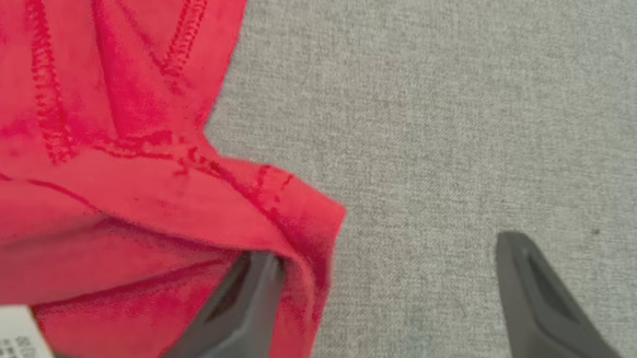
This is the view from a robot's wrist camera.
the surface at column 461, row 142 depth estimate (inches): 7.2
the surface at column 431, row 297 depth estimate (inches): 6.3
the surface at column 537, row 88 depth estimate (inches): 7.9
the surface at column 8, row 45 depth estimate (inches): 5.5
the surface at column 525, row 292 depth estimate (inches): 3.5
